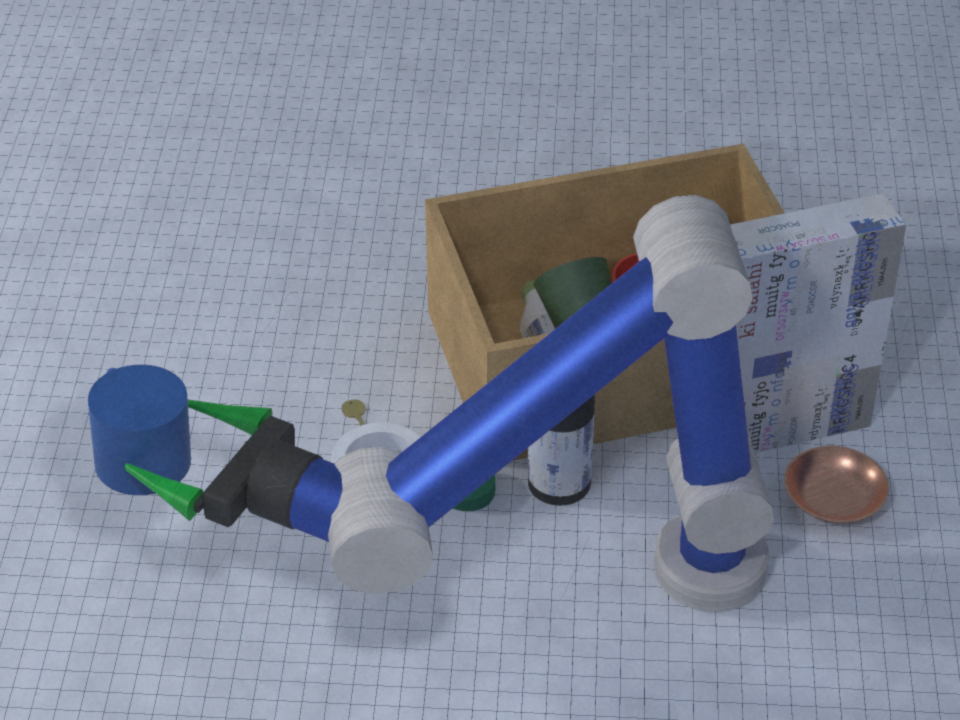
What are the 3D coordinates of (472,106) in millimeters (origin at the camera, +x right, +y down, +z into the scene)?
(-10, -333, 2771)

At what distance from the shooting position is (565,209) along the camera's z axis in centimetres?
241.6

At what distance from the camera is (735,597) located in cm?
213.6

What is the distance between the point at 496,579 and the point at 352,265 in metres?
0.524

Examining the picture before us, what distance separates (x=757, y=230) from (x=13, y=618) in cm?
85.3

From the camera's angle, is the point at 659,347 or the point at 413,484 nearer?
the point at 413,484

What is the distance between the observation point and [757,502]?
2053mm

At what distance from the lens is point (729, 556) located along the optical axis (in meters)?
2.128

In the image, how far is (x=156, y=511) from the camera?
2252 mm

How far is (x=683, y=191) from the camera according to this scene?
244.7cm

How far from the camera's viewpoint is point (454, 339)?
234.8cm

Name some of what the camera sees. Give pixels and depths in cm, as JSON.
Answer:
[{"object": "key", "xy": [354, 410], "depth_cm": 235.8}, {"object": "bowl", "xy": [836, 484], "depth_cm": 227.3}]

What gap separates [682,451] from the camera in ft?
6.714

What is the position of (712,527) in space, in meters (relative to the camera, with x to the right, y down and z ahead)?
(0.228, 0.165, 2.070)

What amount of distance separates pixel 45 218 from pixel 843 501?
1.043 meters

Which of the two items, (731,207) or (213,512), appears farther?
(731,207)

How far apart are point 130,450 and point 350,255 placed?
699mm
